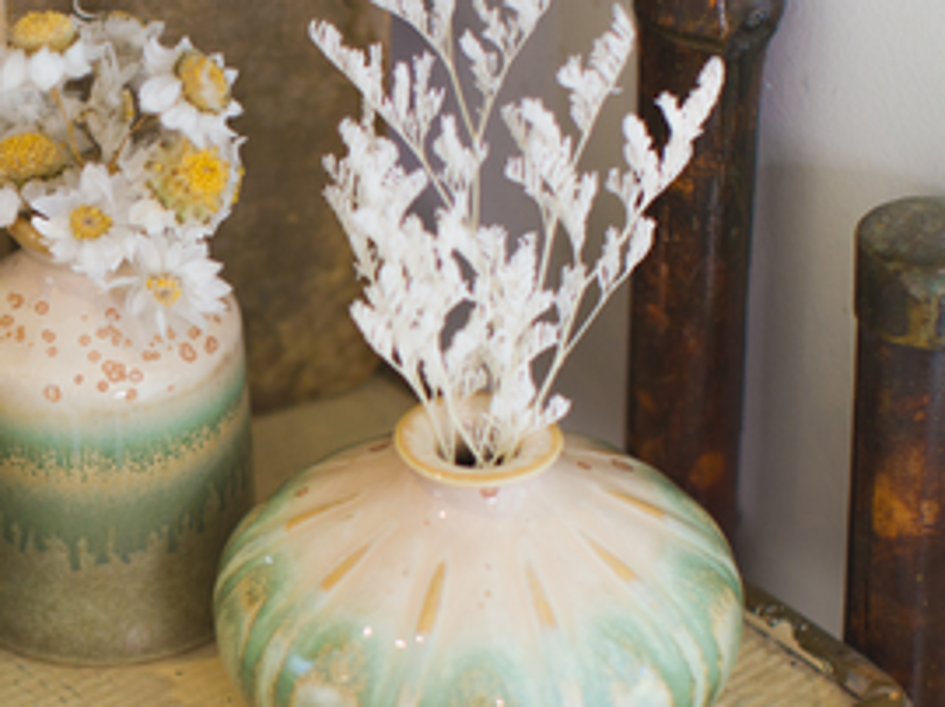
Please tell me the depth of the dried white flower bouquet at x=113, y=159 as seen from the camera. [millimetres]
571

